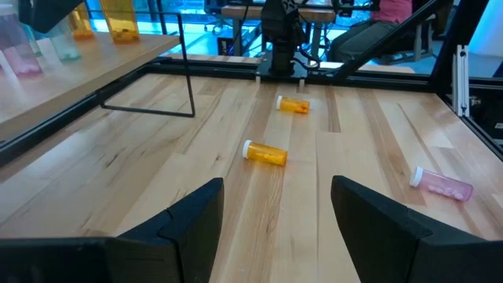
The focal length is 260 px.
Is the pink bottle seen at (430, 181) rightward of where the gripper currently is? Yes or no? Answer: yes
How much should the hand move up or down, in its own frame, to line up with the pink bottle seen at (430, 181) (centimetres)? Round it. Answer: down 10 cm
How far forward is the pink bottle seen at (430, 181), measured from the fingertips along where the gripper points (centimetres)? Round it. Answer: 19 cm
